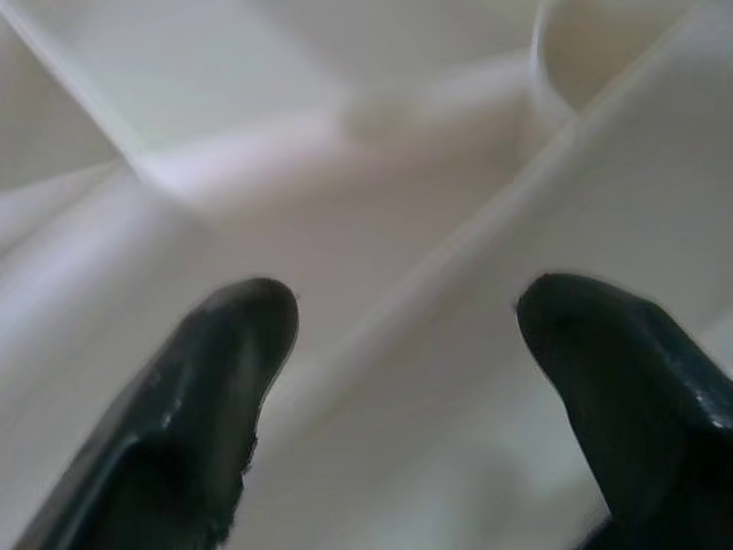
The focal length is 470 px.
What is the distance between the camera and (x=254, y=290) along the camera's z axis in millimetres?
86

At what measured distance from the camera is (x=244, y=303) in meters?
0.080

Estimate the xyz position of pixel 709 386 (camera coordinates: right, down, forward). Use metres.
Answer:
(0.044, 0.015, 0.059)

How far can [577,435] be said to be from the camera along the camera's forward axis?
8.3cm

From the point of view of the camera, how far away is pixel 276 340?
0.086 m

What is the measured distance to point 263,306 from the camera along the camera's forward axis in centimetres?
8.5

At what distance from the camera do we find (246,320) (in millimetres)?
77

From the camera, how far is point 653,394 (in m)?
0.062

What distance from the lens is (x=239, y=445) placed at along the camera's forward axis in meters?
0.069

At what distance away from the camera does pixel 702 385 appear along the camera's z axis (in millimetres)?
59
